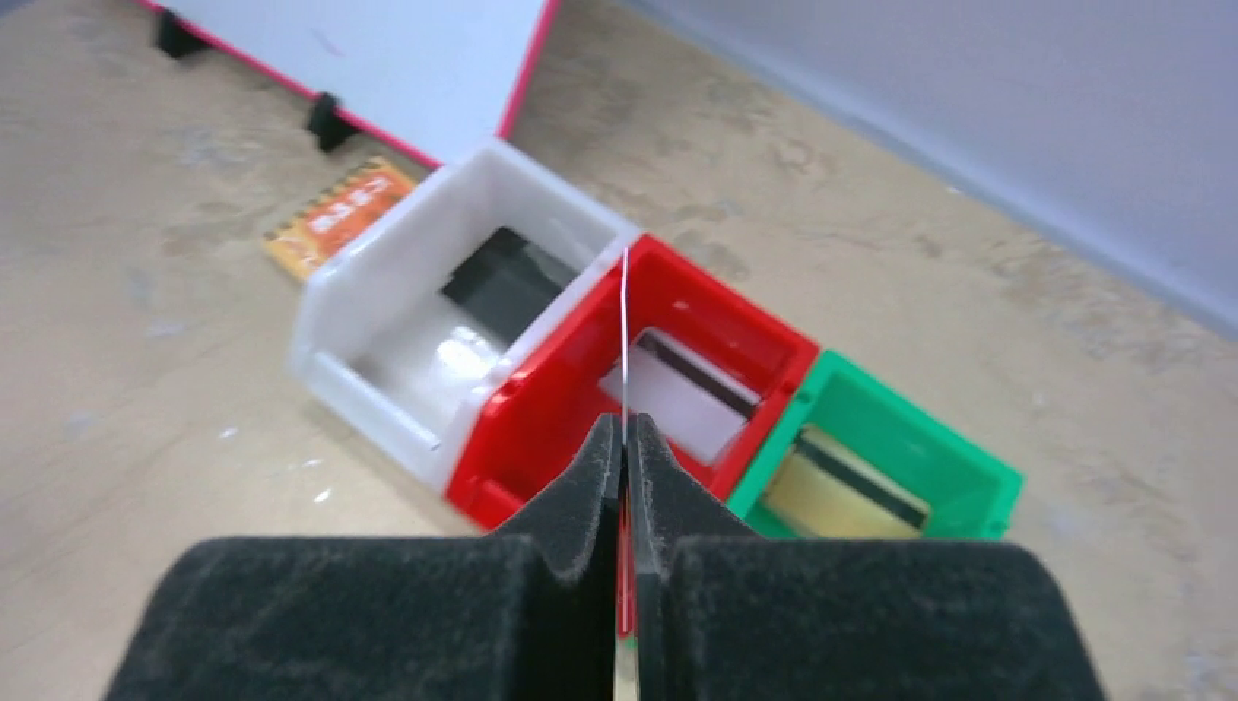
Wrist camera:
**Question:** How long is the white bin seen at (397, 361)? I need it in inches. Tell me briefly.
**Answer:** That's around 7.2 inches.

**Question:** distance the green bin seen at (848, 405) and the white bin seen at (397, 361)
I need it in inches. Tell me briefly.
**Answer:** approx 10.7 inches

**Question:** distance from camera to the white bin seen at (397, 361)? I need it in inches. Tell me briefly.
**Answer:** That's 15.6 inches.

